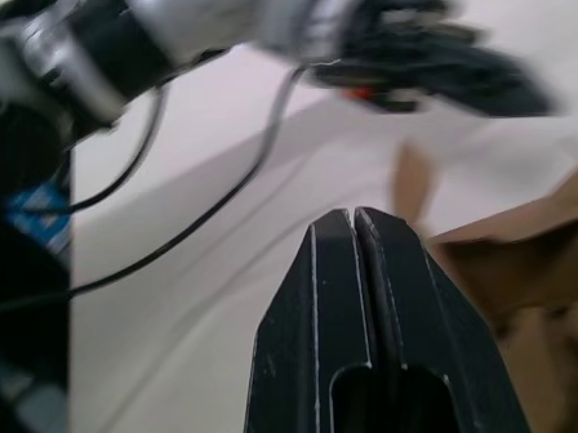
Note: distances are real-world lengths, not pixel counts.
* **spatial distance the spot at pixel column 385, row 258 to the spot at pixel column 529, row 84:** 192 mm
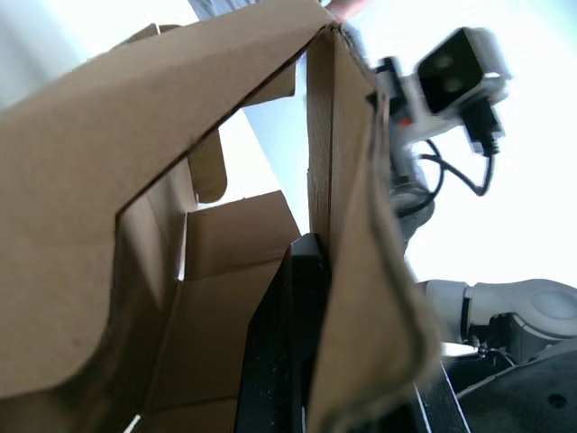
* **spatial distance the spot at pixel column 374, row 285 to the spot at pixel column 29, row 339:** 68 mm
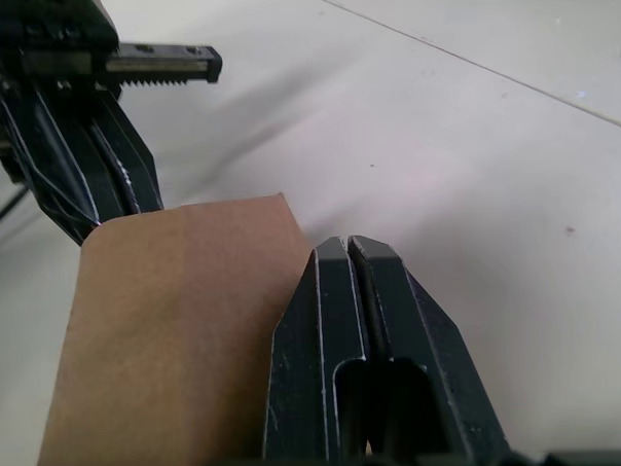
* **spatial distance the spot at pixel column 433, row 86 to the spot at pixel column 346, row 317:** 203 mm
